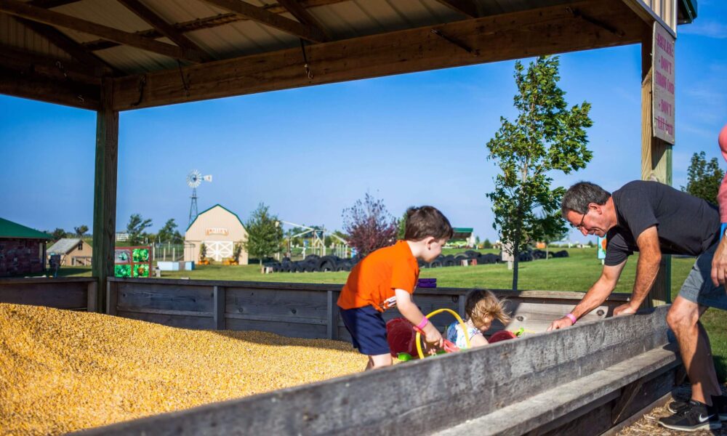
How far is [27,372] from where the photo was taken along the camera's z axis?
3.80 m

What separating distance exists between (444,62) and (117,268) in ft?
58.1

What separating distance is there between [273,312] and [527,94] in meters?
6.70

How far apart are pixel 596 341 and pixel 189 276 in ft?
87.4

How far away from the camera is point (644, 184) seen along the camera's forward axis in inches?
140

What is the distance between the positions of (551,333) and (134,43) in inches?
190

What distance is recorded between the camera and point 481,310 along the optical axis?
161 inches

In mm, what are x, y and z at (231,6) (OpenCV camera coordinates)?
(-1033, -1654, 5191)

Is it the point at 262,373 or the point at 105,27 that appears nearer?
the point at 262,373

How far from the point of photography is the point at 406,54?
19.0 feet

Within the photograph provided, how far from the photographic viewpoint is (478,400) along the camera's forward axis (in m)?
2.29

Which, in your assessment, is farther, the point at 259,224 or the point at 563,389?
the point at 259,224

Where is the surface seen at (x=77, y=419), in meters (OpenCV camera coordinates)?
(-1.33, 0.94, 3.09)

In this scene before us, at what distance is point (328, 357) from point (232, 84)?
3.10 metres

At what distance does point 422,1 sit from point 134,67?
354 cm

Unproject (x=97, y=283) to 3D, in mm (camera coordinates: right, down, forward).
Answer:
(-2923, 724, 7293)

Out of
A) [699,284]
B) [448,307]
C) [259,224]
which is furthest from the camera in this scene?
[259,224]

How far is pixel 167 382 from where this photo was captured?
12.8 feet

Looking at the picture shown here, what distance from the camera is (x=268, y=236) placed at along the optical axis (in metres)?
53.3

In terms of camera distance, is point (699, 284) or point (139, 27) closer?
point (699, 284)

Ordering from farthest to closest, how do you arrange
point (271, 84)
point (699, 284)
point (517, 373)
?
1. point (271, 84)
2. point (699, 284)
3. point (517, 373)

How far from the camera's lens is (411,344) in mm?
4223

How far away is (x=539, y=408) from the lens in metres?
2.45
